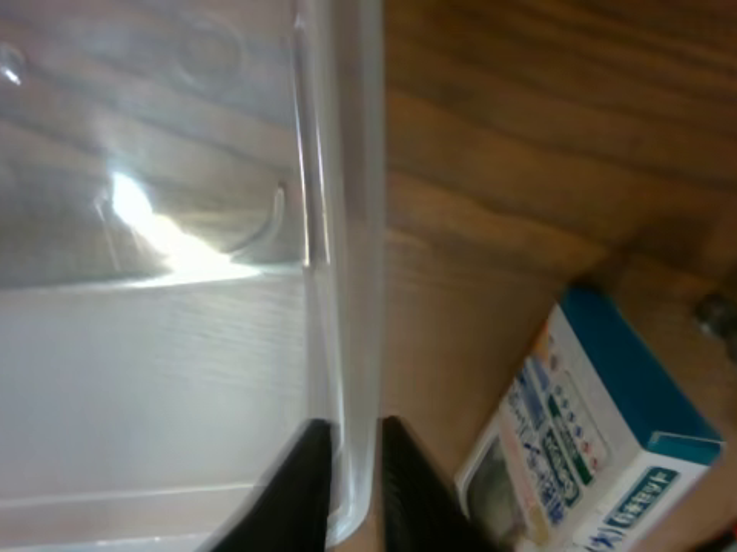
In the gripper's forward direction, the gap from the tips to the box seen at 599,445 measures 4.6 centimetres.
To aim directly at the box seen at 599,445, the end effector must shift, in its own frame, down.
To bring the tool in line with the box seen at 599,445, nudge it right.
